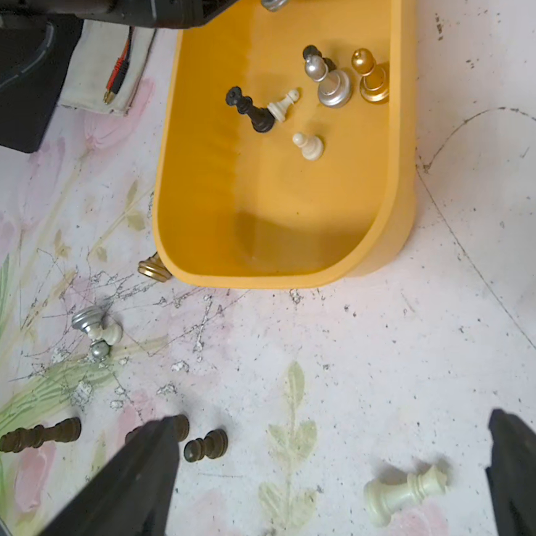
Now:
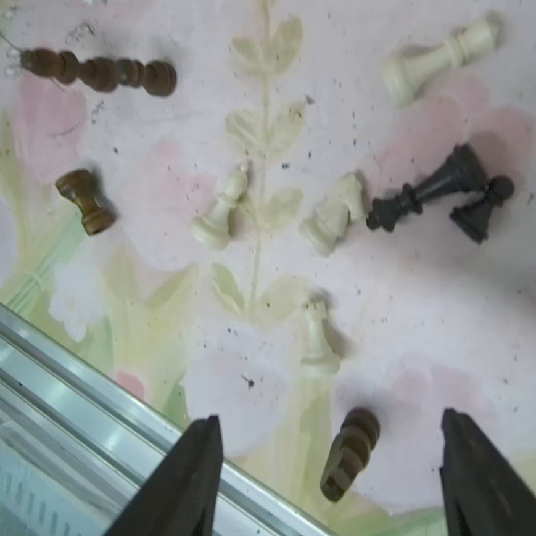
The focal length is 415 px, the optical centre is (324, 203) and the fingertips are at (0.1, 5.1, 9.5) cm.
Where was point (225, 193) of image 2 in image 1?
out of view
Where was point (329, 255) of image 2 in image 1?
out of view
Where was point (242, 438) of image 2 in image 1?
out of view
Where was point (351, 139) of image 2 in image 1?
[349, 532]
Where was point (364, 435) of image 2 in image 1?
out of view
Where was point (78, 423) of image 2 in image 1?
out of view
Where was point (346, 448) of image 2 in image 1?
out of view
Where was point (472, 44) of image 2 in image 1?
[426, 487]
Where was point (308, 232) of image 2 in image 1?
out of view
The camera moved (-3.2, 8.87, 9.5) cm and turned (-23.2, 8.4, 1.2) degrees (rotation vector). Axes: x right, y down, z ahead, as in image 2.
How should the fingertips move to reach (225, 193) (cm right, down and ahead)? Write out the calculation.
Same point in image 1: out of view, so can't triangulate
Estimated depth ≈ 18.8 cm
Right of the camera = (x - centre x) · depth / focal length = (225 - 324) · 18.8 / 415 = -4.5 cm
Down from the camera = (y - centre y) · depth / focal length = (193 - 203) · 18.8 / 415 = -0.5 cm
From the fingertips = (right, down, depth) - fingertips = (-4.5, -0.5, 18.8) - (0.1, 5.1, 9.5) = (-4.6, -5.6, 9.3) cm
Would closing now pinch that exact spot? no
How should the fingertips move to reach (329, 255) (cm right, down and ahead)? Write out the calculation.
Same point in image 1: out of view, so can't triangulate
Estimated depth ≈ 17.1 cm
Right of the camera = (x - centre x) · depth / focal length = (329 - 324) · 17.1 / 415 = 0.2 cm
Down from the camera = (y - centre y) · depth / focal length = (255 - 203) · 17.1 / 415 = 2.1 cm
From the fingertips = (right, down, depth) - fingertips = (0.2, 2.1, 17.1) - (0.1, 5.1, 9.5) = (0.1, -3.0, 7.6) cm
Would closing now pinch that exact spot? no
